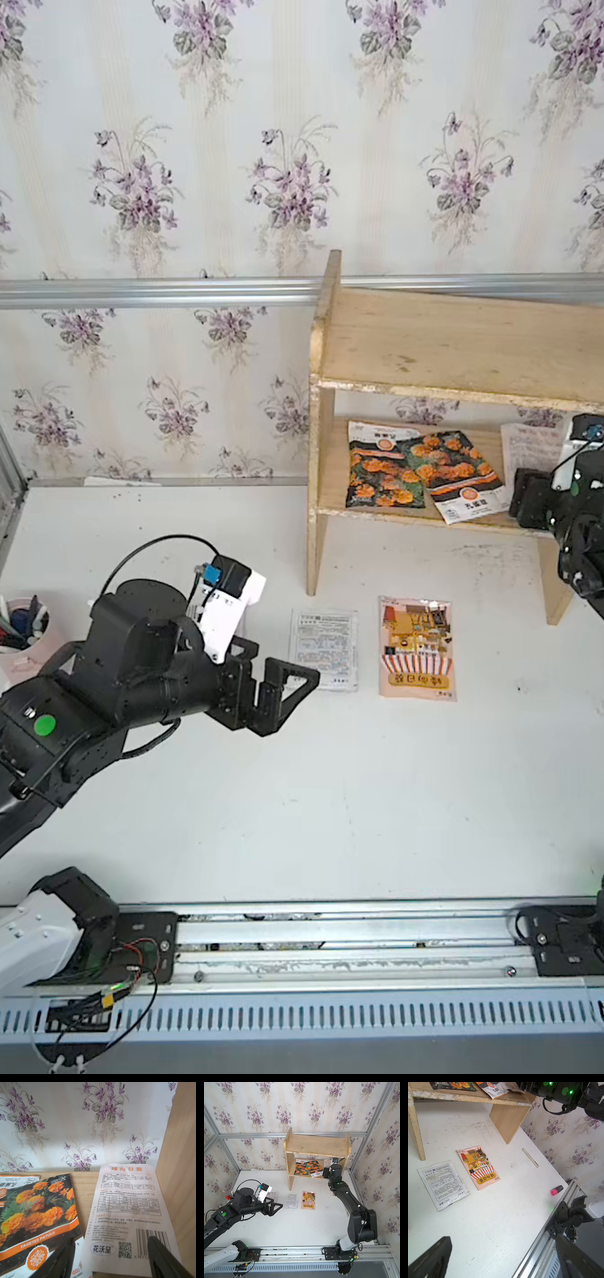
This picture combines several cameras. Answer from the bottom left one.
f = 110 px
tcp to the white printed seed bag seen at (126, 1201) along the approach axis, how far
7.9 cm.
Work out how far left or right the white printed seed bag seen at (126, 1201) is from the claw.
2.6 cm right.
